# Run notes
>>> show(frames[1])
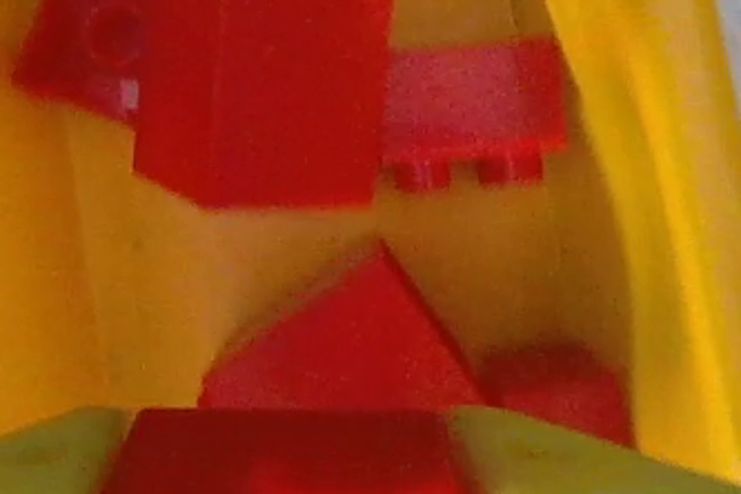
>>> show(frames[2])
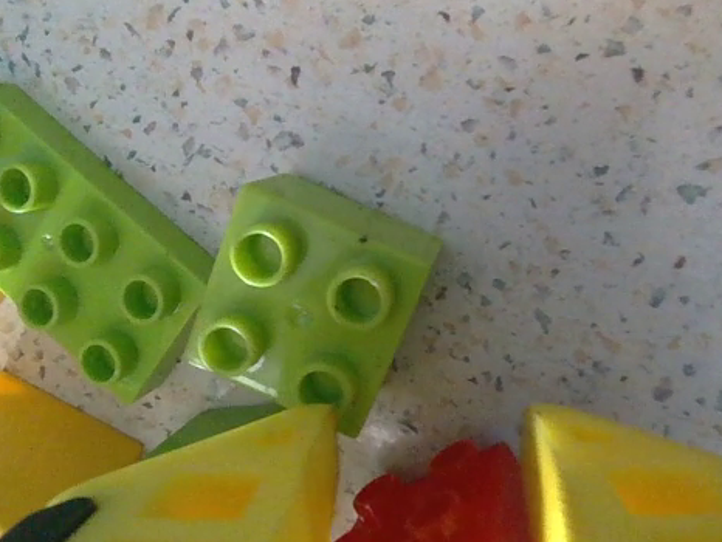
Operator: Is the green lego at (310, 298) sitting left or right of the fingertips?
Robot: left
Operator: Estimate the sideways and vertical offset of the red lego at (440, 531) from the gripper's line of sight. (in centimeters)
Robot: right 0.2 cm, down 0.9 cm
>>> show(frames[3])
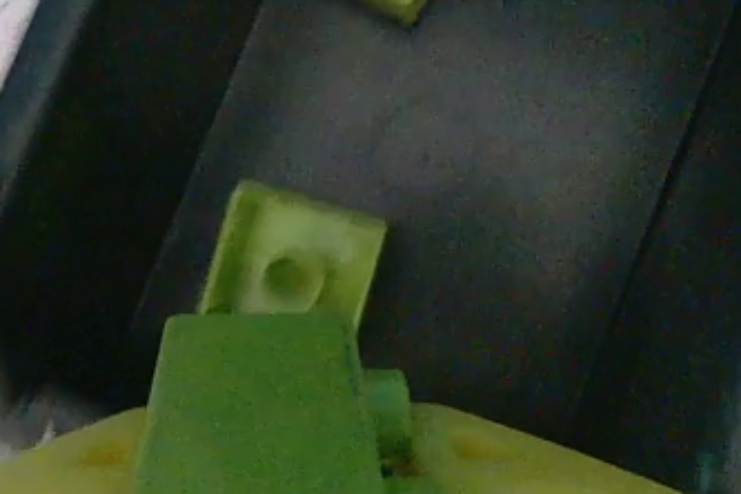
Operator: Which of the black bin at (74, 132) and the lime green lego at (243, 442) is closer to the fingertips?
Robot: the lime green lego
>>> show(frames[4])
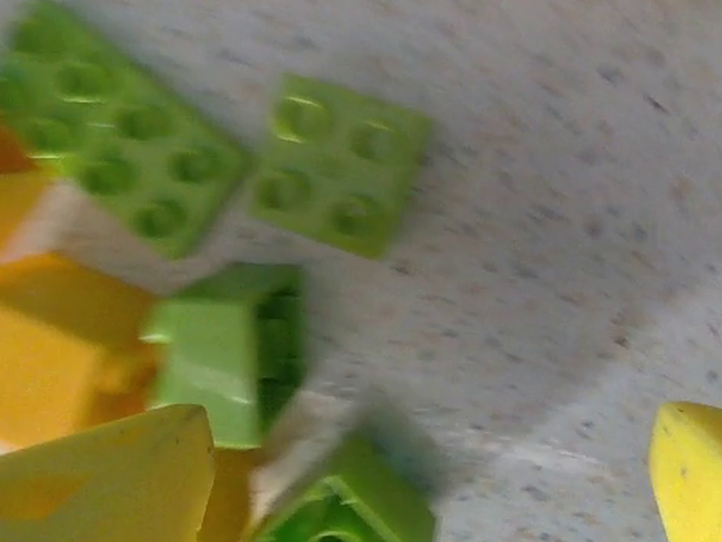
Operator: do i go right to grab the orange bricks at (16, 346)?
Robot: no
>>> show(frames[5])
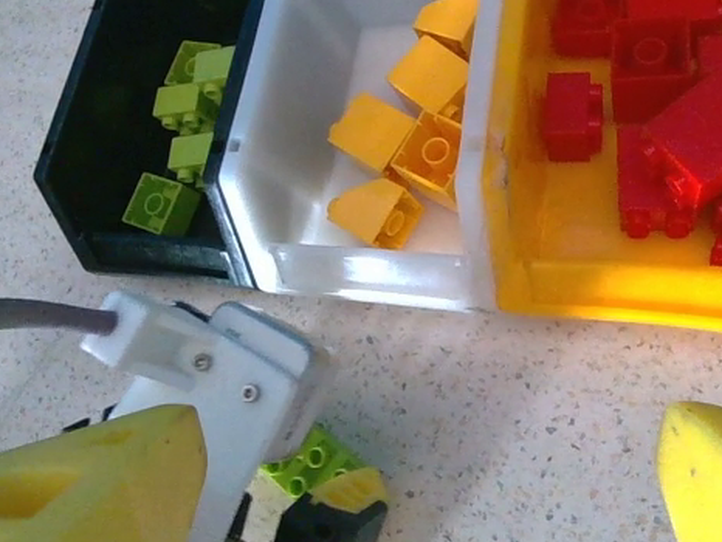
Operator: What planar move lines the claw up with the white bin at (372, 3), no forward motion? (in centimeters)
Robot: left 3.0 cm, up 2.6 cm
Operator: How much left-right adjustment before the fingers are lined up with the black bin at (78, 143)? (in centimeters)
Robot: left 19.0 cm
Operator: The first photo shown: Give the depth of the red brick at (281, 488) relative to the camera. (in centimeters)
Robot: approx. 7.8 cm
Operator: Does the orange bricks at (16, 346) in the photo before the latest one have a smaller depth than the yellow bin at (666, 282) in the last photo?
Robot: yes
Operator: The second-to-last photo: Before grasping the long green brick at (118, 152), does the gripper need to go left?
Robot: yes
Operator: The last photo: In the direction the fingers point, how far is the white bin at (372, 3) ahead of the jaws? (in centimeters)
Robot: approx. 28.6 cm
